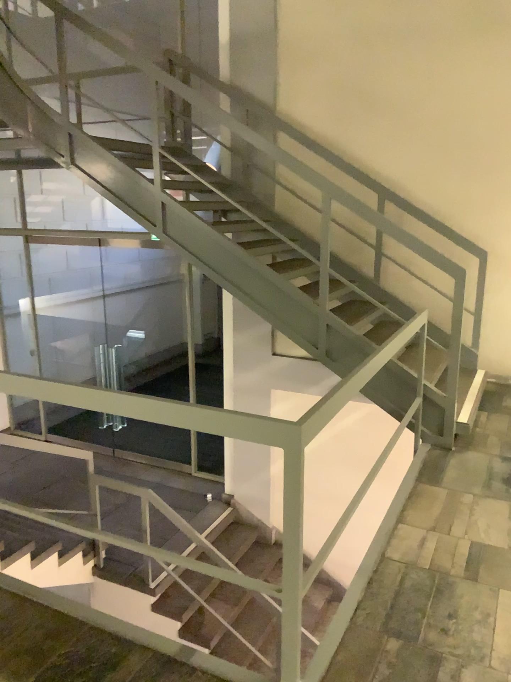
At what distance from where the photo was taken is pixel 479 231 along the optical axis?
15.2ft

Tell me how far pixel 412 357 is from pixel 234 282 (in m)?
1.36

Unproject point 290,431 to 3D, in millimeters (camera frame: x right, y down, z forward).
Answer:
(103, 283, 1629)

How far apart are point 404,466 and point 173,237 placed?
2335mm

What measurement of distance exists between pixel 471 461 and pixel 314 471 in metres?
1.36

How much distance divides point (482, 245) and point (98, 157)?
10.3ft

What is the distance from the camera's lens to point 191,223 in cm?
413

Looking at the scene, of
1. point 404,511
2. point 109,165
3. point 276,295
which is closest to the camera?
point 404,511

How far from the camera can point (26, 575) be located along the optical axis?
7.82ft

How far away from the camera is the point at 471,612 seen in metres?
2.12

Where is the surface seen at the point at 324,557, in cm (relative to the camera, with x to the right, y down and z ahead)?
(25, 79, 201)

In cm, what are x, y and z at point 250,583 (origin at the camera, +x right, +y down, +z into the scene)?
(-1, 79, 178)

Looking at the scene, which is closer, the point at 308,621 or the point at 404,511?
the point at 308,621

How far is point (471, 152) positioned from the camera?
15.2ft

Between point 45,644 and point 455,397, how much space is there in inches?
120

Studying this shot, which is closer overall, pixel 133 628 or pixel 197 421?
pixel 197 421

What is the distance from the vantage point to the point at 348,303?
4.49 meters

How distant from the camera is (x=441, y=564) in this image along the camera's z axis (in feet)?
7.88

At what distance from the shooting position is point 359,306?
4441mm

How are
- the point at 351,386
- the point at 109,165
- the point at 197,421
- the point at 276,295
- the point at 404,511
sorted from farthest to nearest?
the point at 109,165 → the point at 276,295 → the point at 404,511 → the point at 351,386 → the point at 197,421

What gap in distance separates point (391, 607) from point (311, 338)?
2.02m

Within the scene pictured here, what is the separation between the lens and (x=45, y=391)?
209 cm
